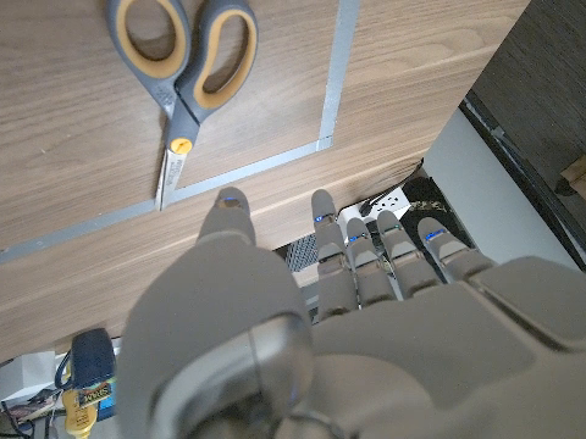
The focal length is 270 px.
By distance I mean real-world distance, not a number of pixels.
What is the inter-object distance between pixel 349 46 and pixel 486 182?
1.68m

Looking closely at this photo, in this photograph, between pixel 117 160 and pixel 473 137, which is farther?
pixel 473 137

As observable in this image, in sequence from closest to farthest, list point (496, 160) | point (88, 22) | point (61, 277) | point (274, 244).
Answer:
point (88, 22)
point (61, 277)
point (274, 244)
point (496, 160)

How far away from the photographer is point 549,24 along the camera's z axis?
1.12 metres

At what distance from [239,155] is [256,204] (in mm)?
104

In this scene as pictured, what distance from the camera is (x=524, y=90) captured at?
4.275ft

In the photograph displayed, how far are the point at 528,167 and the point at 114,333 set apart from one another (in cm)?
196.1

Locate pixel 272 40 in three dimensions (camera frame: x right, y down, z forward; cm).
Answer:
(-1.4, -12.1, 20.7)

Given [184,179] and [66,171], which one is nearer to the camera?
[66,171]

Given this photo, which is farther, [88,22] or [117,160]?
[117,160]

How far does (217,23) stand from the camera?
17.3 centimetres

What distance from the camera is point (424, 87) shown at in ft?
1.06

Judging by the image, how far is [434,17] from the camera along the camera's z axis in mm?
245

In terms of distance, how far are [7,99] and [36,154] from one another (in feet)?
0.14

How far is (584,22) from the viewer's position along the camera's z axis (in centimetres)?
102.9

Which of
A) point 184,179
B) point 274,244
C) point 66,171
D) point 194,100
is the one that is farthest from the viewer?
point 274,244

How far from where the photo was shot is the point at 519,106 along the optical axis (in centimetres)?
135.4

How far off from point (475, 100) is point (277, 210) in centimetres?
170.9

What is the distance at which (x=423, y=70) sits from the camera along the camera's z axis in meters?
0.30

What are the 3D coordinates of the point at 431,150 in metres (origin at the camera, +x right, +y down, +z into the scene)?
(0.832, -0.377, 1.596)

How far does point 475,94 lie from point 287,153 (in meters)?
1.75

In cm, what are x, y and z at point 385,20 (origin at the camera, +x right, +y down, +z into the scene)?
(7.7, -15.2, 22.8)

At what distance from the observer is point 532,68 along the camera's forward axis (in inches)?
48.73
